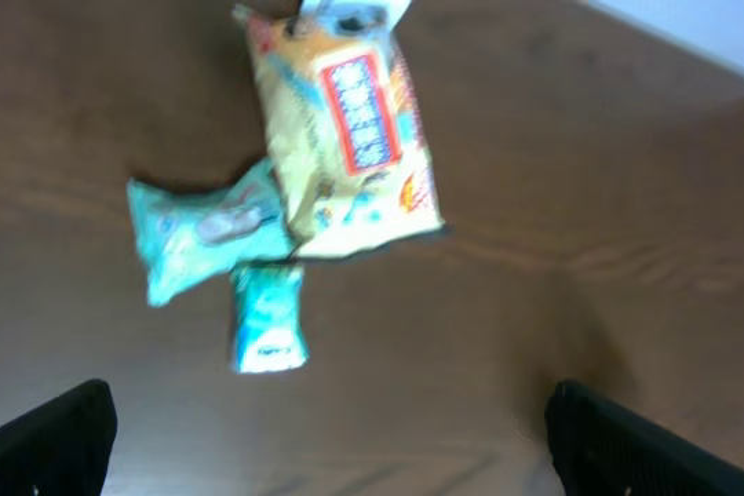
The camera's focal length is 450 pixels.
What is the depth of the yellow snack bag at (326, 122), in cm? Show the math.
Actual size ≈ 11.5 cm
Opposite edges: (268, 137), (415, 100)
Size in the image = √((415 - 268)² + (137 - 100)²) = 152 px
Distance = focal length × actual size / size in the image = 450 × 11.5 / 152 = 34.0 cm
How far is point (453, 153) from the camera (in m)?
0.44
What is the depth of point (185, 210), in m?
0.30
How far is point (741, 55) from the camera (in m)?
0.65
